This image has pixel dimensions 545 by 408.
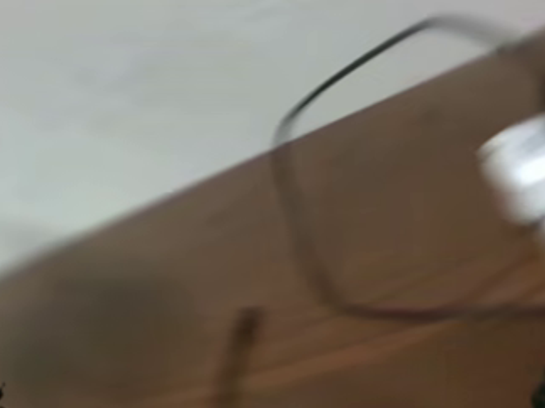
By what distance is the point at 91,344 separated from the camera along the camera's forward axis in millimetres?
461

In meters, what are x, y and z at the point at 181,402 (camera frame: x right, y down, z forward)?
(-0.061, 0.132, 0.357)

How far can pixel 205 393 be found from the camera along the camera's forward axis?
1.163ft

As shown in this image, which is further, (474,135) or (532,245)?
(474,135)

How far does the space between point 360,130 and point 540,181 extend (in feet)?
0.874

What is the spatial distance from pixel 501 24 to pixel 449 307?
363 millimetres

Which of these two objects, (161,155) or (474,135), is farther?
(161,155)

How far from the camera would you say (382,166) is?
486mm

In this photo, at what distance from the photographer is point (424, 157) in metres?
0.466

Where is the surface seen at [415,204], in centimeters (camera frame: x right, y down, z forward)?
(10.7, 0.1, 41.8)

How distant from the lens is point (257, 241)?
0.476 metres

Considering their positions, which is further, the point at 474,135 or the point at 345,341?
the point at 474,135

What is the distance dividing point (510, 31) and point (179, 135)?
36.0 cm

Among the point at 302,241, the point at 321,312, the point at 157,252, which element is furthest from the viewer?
the point at 157,252

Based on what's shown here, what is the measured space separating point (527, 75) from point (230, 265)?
0.314 metres

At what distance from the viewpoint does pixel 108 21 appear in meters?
0.551

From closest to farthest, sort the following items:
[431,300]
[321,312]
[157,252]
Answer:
[431,300] < [321,312] < [157,252]

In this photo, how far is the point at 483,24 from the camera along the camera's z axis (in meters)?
0.564

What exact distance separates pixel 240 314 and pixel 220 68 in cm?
28.6

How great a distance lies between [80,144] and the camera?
24.27 inches

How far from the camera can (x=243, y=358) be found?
1.199ft

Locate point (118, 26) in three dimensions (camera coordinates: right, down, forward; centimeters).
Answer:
(-15.6, -18.0, 55.3)

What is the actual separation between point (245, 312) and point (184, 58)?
0.296 m
